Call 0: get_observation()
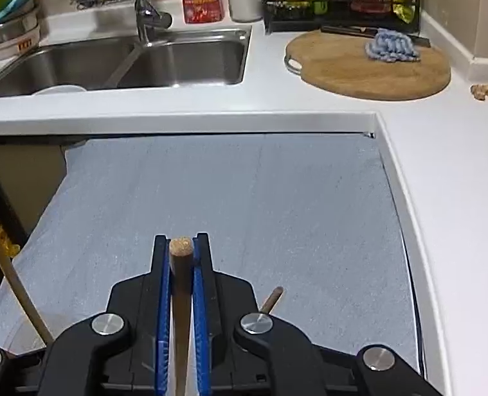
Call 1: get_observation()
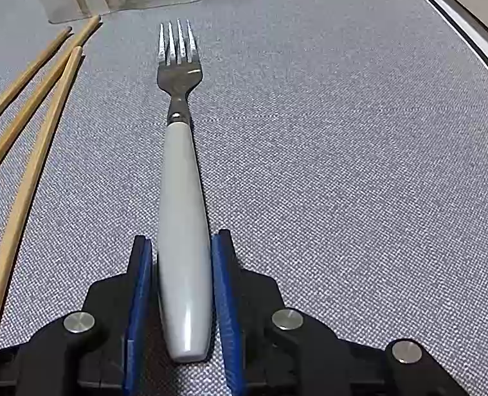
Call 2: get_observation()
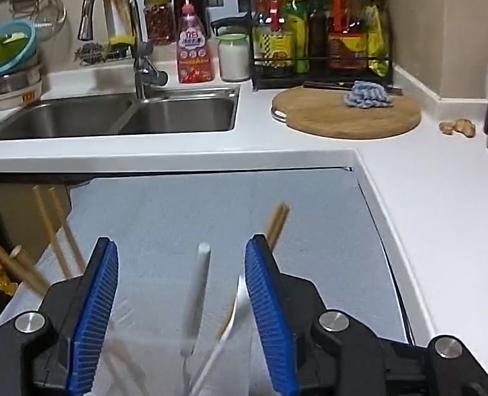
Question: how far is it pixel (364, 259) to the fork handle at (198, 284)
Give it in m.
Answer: 0.314 m

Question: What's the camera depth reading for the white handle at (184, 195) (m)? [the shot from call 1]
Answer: 0.141 m

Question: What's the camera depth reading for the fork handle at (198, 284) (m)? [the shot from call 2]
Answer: 0.268 m

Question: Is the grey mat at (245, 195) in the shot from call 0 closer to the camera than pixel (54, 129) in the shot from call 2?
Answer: yes

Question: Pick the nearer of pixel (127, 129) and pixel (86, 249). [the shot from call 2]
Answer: pixel (86, 249)

